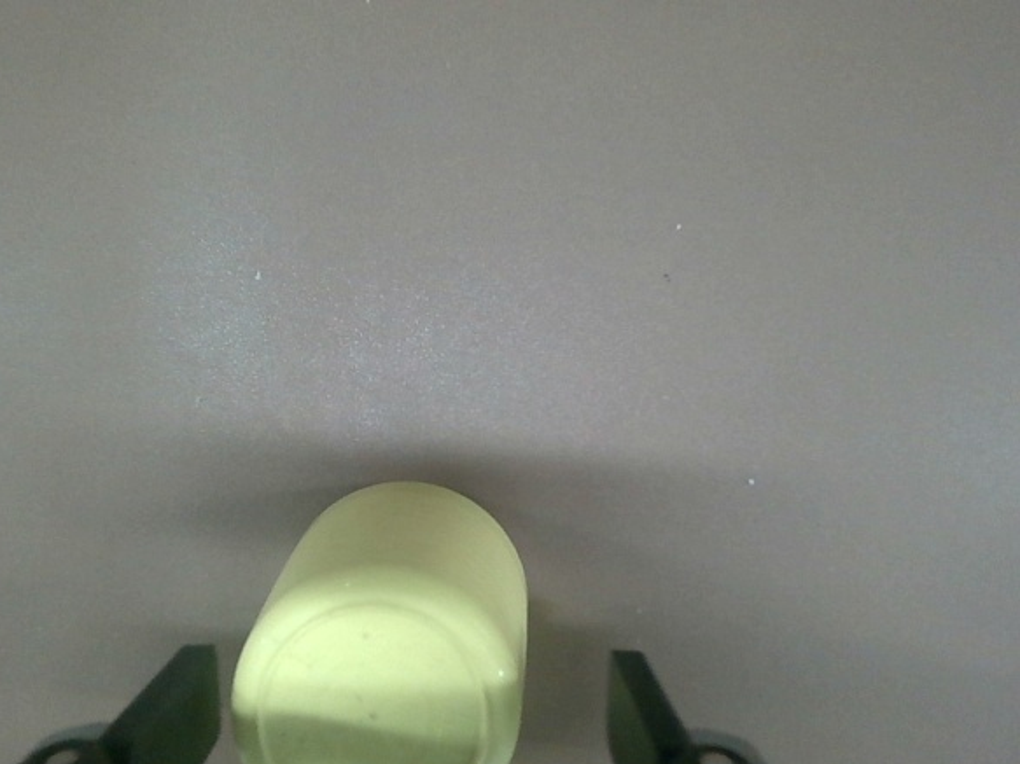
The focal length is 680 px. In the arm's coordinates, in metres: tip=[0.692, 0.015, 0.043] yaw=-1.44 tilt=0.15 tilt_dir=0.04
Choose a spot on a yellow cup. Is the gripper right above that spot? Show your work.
Yellow cup: at (377, 703)
Where the gripper would land: (419, 668)
Offset right in the image ≈ -0.006 m
Offset up in the image ≈ 0.006 m (measured in the arm's xy plane; from this camera angle, the point appears below the landing spot)
Image right, in the arm's axes = (cos(yaw), sin(yaw)) = (cos(-1.44), sin(-1.44)) = (0.130, -0.991)
Image up, in the arm's axes = (-sin(yaw), cos(yaw)) = (0.991, 0.130)
Move = offset right × image right + offset up × image up = -0.006 × (0.130, -0.991) + 0.006 × (0.991, 0.130) = (0.005, 0.007) m
Goal = tip + move = (0.692, 0.015) + (0.005, 0.007) = (0.697, 0.022) m
Length of the move = √(0.005² + 0.007²) = 0.009 m
Lined up (within 0.02 m)? 0.009 < 0.02, so yes
